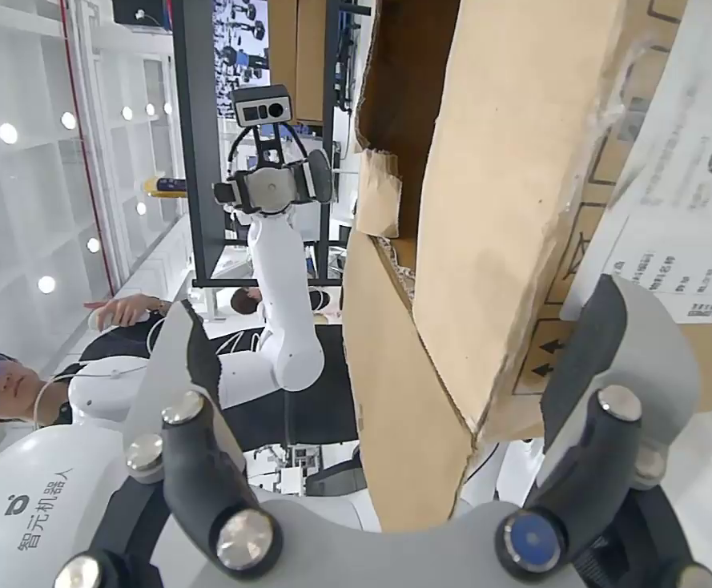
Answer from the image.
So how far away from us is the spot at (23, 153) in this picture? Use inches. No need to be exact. Its depth is about 174 inches.
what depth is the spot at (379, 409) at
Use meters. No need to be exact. About 0.28 meters.
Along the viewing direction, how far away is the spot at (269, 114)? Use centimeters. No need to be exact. Close to 46 centimeters.
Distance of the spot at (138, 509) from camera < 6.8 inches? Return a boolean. true
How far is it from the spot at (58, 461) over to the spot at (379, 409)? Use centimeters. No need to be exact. approx 34 centimeters
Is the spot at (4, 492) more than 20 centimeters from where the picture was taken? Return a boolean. true
